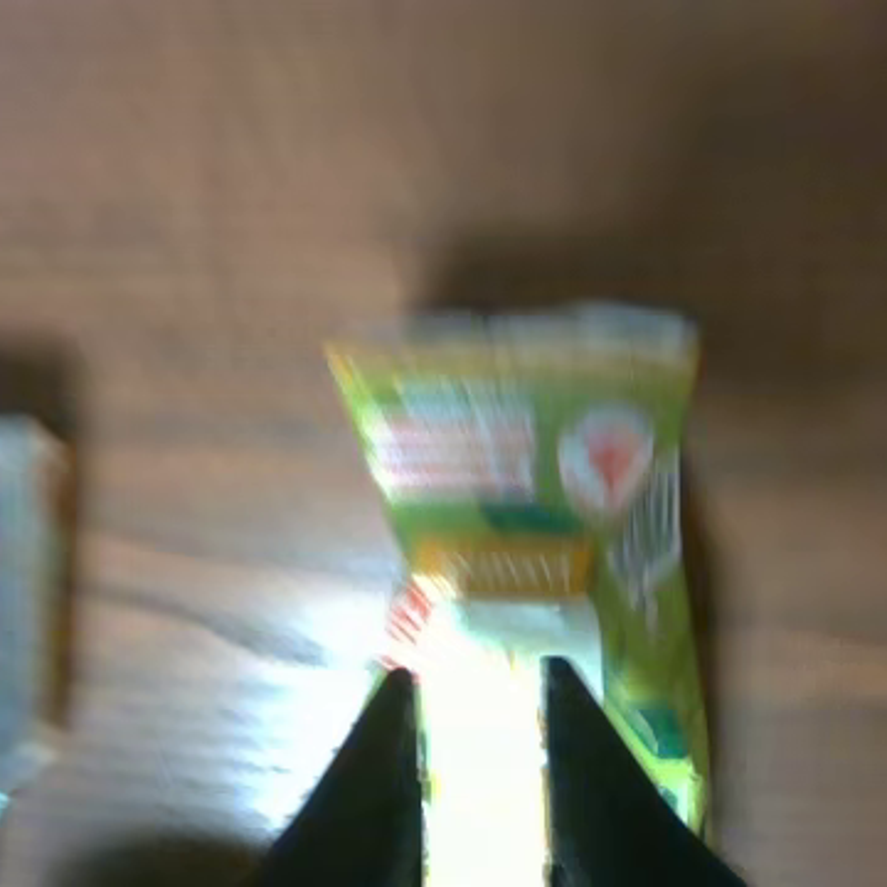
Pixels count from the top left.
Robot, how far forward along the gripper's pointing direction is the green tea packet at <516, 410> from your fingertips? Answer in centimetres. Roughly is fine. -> That'd be 4 centimetres.
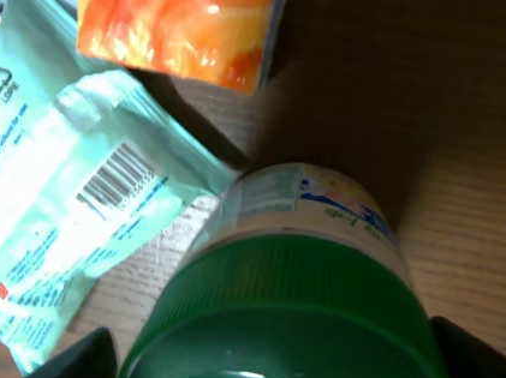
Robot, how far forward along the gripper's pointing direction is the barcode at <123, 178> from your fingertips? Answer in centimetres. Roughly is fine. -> That'd be 4 centimetres.
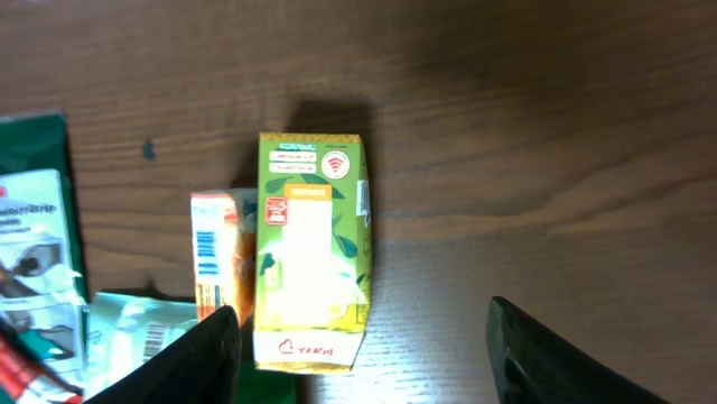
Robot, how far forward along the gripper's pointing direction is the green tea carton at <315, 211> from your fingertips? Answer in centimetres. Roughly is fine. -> That'd be 10 centimetres.
